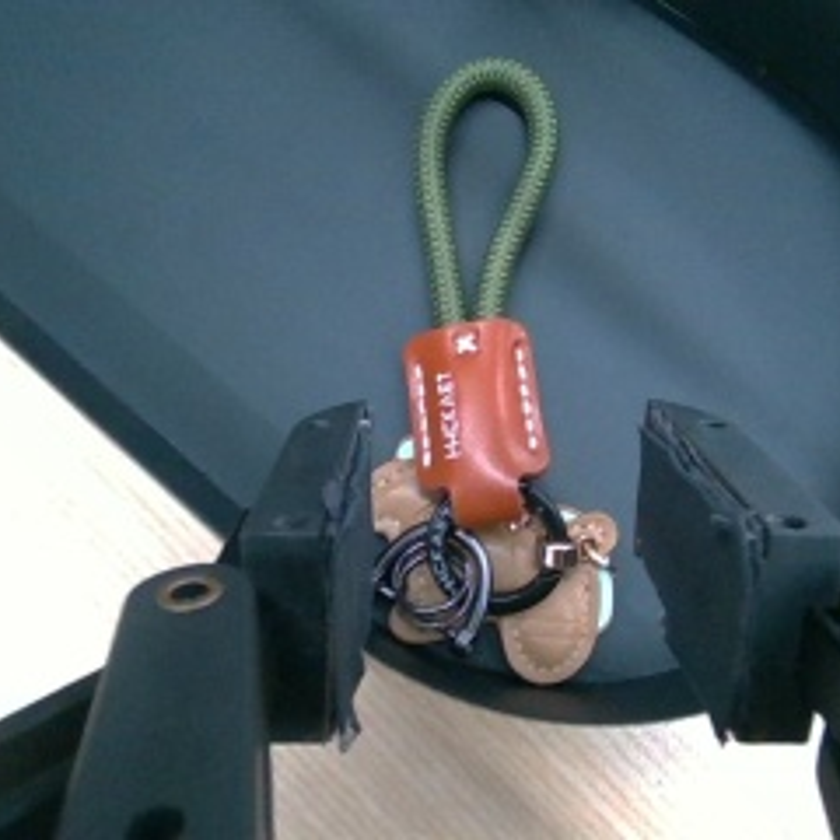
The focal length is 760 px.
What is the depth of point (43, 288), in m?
0.173
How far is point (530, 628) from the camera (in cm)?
14.8
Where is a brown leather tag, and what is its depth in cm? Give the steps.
Location: (467, 358)
Endpoints: (460, 323), (494, 523)
Size in the image = √((494 − 460)² + (523 − 323)²) = 203 px
Physical size ≈ 4.0 cm
Distance = focal length × physical size ÷ size in the image = 760 × 4.0 ÷ 203 = 15.0 cm
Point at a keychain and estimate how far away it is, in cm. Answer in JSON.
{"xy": [488, 558], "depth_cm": 14.7}
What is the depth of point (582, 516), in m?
0.152
